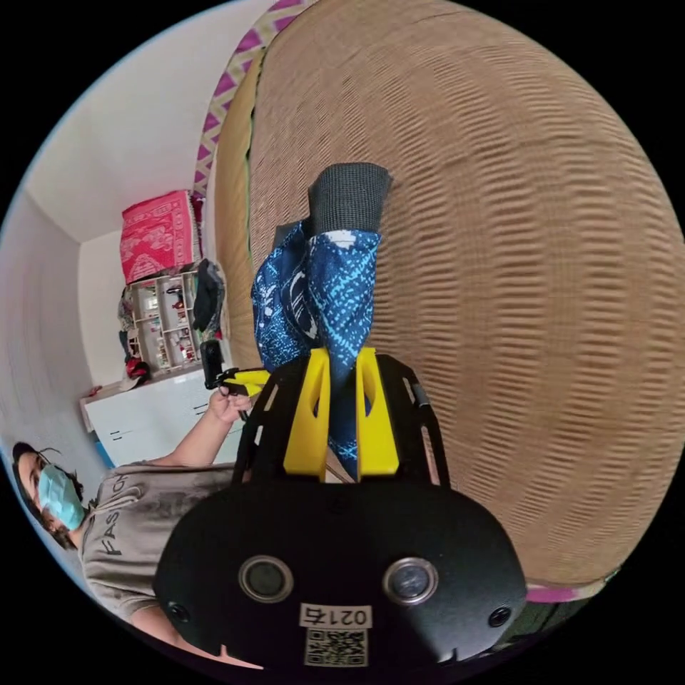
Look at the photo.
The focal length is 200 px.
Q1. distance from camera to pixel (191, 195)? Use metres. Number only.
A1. 1.44

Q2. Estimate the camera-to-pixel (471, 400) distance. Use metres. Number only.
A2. 0.15

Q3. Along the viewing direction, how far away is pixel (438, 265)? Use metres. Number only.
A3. 0.15

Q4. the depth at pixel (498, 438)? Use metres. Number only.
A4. 0.14

